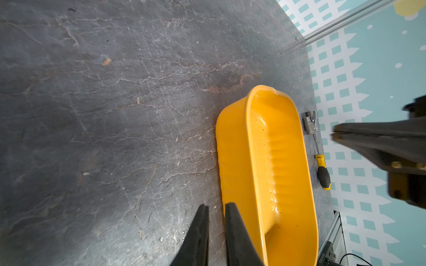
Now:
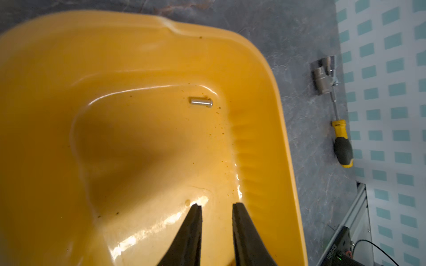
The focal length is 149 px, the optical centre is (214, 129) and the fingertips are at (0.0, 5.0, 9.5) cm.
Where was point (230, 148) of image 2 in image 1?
[268, 154]
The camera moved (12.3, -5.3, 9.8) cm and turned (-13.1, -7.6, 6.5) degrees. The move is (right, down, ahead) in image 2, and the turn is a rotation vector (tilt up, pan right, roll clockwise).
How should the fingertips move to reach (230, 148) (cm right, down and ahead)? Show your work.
Match in image 1: (268, 154)
Lens distortion: small
Without the rotation = (268, 154) rotated by (13.1, 7.6, -6.5) degrees = (292, 112)
Disparity in x = 292 - 230 = 62 px
Pixels from centre = 292 - 214 = 78 px
Depth = (focal length × move right - pixels from centre × move ahead) / disparity = (149 × 12.3 - 78 × 9.8) / 62 = (1832.7 - 764.4) / 62 = 1068.3 / 62 = 17.2 cm
Right of the camera = (x - centre x) × depth / focal length = (230 - 214) × 17.2 / 149 = 1.8 cm
Down from the camera = (y - centre y) × depth / focal length = (148 - 129) × 17.2 / 149 = 2.2 cm
Offset = (right, down, depth) - fingertips = (1.8, 2.2, 17.2) - (0.0, 5.0, 9.5) = (1.8, -2.8, 7.7) cm
Would closing now pinch that exact spot? no
